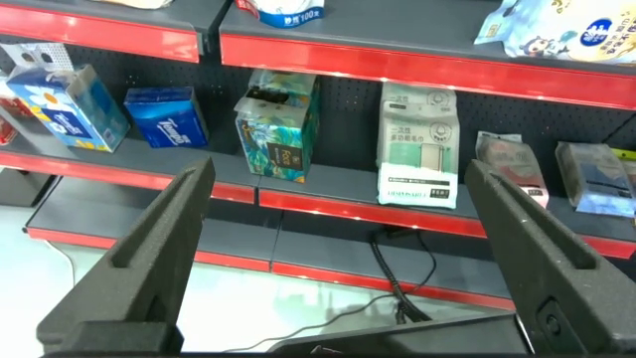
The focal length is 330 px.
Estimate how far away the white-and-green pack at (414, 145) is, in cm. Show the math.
Actual span: about 17.9 cm
Endpoints: (378, 144), (458, 147)
Apparent span = sqrt((458 - 378)^2 + (147 - 144)^2) = 80 px
Depth = focal length * actual span / apparent span = 330 * 17.9 / 80 = 73.8 cm
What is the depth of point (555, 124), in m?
0.818
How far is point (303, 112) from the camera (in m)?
0.640
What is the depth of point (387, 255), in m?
1.085
